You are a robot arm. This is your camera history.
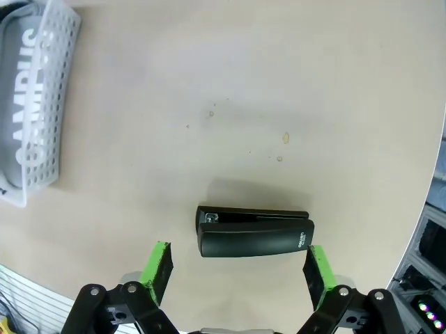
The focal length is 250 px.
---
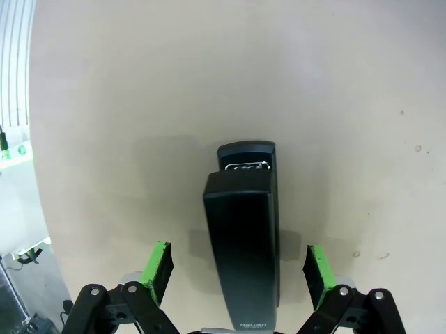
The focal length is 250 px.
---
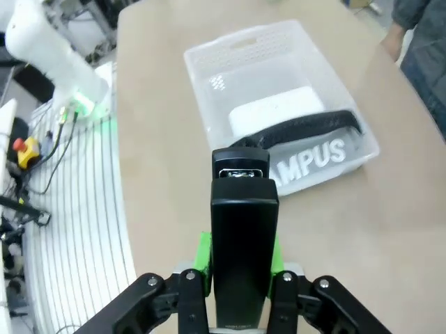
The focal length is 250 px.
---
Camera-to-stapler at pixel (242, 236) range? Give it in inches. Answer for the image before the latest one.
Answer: around 4.2 in
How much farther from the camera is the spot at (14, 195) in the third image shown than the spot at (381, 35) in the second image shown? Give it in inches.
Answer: 20.6 in
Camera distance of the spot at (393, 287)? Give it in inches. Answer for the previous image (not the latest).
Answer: around 6.0 in
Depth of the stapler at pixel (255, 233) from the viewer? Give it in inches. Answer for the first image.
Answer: around 8.7 in
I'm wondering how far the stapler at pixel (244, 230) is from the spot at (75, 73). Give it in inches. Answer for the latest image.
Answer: around 28.6 in
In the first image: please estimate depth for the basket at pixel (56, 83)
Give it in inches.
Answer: around 8.4 in
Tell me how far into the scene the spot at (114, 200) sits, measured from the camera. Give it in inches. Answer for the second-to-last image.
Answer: around 6.8 in
